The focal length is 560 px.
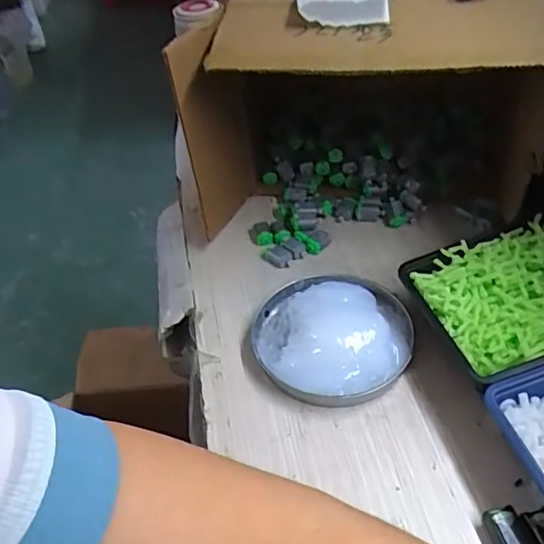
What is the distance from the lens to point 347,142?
0.718 metres

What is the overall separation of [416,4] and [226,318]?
1.141 ft

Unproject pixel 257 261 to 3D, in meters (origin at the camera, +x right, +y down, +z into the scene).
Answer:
(-0.016, -0.012, 0.623)

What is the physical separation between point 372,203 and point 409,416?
0.278 metres

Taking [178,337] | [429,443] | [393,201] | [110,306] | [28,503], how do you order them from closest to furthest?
[28,503]
[429,443]
[178,337]
[393,201]
[110,306]

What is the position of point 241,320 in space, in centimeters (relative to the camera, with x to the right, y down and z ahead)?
(-3.0, 4.9, 56.0)

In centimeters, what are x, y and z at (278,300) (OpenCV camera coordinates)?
(0.6, 2.9, 55.7)

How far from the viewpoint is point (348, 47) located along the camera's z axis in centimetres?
49.3

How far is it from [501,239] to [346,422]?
0.718 feet

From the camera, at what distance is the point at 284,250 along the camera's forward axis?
608 millimetres

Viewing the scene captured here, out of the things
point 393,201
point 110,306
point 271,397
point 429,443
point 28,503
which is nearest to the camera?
point 28,503

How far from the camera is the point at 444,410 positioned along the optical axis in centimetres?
46.2

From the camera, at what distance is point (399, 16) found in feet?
1.631

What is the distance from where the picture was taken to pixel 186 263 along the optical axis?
24.54 inches

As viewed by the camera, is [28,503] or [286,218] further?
[286,218]

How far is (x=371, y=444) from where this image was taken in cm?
45.6

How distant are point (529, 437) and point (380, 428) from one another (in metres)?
0.116

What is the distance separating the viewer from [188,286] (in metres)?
0.603

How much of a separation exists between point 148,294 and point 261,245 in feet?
3.395

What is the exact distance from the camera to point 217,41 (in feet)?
1.719

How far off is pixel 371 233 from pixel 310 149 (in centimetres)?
16.0

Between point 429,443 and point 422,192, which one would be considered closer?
point 429,443

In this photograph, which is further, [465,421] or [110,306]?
[110,306]
